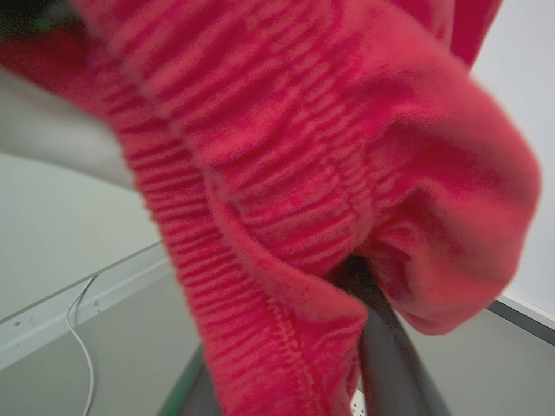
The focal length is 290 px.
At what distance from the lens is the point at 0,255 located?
20.00 inches

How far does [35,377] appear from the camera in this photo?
0.466 metres

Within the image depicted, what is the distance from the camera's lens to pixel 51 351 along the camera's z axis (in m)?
0.552

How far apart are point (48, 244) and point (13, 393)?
25.8 centimetres

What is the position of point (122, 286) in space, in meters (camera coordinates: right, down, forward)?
(-0.369, 0.190, 0.698)

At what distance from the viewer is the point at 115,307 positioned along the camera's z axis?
67.5 cm

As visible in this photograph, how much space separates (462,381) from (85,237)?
805 mm

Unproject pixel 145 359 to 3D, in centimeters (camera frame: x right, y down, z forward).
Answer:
(-25.3, 29.0, 54.1)

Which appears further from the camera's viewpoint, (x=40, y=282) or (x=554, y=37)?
(x=40, y=282)

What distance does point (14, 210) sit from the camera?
0.521 meters

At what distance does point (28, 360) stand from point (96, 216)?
28.4 cm

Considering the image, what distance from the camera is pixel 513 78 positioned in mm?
436

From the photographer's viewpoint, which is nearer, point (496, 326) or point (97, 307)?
point (496, 326)

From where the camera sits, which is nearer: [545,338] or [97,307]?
[545,338]

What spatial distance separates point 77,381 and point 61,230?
281 millimetres

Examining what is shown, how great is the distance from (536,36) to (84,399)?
0.899 m

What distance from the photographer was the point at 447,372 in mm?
479

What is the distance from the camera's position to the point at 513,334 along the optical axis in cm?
51.1

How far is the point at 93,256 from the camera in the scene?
64.0cm

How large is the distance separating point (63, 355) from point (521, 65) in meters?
0.979

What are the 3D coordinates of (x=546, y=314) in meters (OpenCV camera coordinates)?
(0.576, 0.228, 0.509)

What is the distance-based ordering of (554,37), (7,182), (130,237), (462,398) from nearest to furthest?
(554,37)
(462,398)
(7,182)
(130,237)

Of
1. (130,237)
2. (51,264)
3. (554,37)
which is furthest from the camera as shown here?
(130,237)
